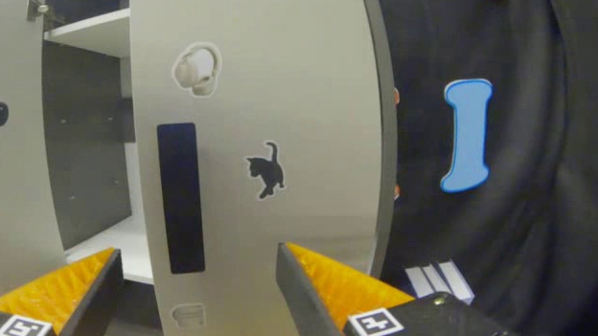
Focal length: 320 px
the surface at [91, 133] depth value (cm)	49.8
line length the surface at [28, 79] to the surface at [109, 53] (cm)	26.7
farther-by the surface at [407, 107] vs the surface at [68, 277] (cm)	60.7
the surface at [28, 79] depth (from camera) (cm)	29.4
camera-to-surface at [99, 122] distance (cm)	52.2
